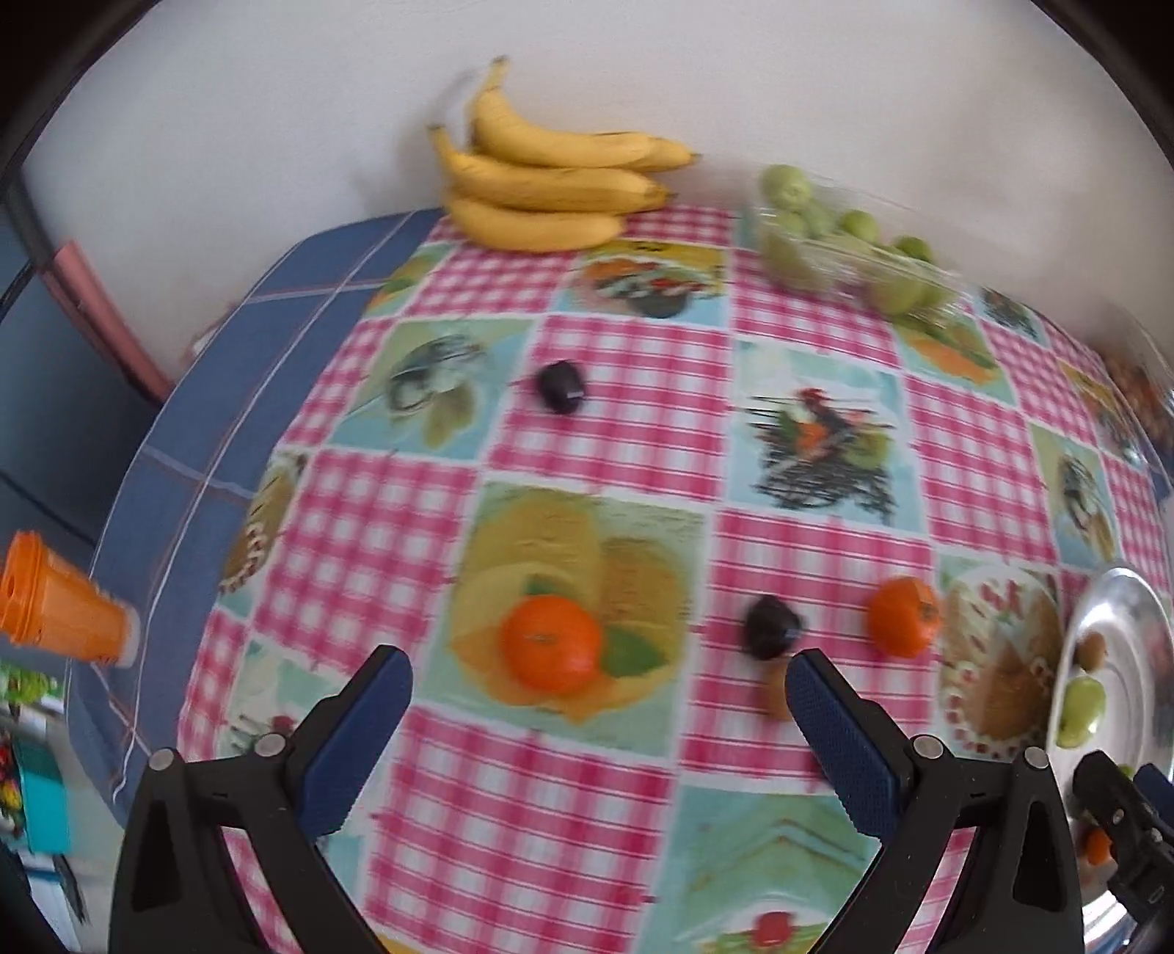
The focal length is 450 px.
- Between the orange at (x=552, y=643) and the dark cherry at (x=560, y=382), which one has the shorter length in reality?
- the dark cherry
- Relative to the photo, should the orange at (x=552, y=643) be pushed down or up so it arrives at the dark cherry?
- up
